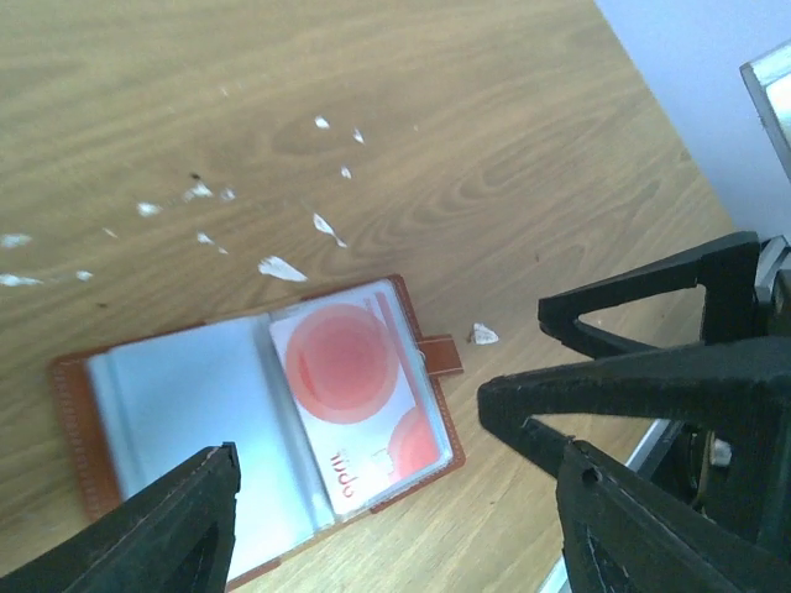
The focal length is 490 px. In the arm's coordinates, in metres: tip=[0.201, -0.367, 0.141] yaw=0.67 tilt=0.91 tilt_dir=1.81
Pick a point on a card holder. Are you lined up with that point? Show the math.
Card holder: pixel (317, 451)
Going straight down, the gripper lands at: (258, 480)
Error right in the picture ≈ 0.023 m
Error up in the picture ≈ 0.011 m
Picture right, in the arm's axes = (cos(yaw), sin(yaw)) = (cos(0.67), sin(0.67)) = (0.784, 0.621)
Picture up, in the arm's axes = (-sin(yaw), cos(yaw)) = (-0.621, 0.784)
Move = error right × picture right + error up × picture up = 0.023 × (0.784, 0.621) + 0.011 × (-0.621, 0.784) = (0.011, 0.023) m
New position = tip + move = (0.201, -0.367) + (0.011, 0.023) = (0.212, -0.344) m
Distance to move = √(0.011² + 0.023²) = 0.025 m
Lined up (within 0.02 m)? 0.025 ≥ 0.02, so no
